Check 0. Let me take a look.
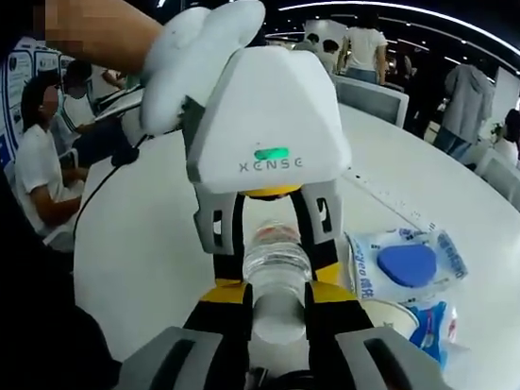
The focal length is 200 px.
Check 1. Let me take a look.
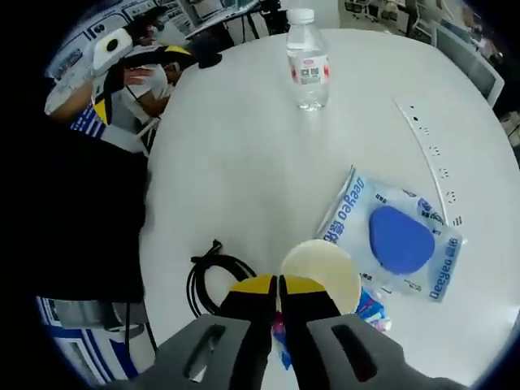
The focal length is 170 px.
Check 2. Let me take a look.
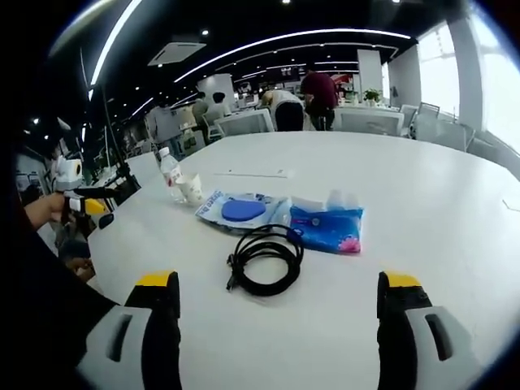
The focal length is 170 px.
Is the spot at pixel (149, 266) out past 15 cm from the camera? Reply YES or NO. YES
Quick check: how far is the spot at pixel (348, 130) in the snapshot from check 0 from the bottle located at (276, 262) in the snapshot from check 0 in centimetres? 64.1 cm
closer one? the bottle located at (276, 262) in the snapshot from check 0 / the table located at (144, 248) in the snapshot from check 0 the bottle
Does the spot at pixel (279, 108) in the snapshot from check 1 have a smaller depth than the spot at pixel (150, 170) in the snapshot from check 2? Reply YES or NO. YES
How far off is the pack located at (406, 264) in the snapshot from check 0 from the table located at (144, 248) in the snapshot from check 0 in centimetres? 40.0 cm
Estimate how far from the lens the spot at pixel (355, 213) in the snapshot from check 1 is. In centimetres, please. 20.0 cm
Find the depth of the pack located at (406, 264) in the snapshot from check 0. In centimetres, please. 22.1 cm
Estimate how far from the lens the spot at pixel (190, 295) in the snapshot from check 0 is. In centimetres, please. 22.1 cm
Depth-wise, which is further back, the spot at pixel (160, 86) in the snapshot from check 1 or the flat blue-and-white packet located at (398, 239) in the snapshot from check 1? the spot at pixel (160, 86) in the snapshot from check 1
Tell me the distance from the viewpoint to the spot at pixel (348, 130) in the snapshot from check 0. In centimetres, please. 63.1 cm
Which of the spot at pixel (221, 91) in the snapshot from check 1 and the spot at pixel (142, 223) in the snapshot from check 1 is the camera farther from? the spot at pixel (221, 91) in the snapshot from check 1
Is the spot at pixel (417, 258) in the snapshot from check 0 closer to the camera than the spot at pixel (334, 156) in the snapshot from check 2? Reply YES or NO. YES
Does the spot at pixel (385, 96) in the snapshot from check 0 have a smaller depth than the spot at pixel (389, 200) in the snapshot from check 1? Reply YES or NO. NO
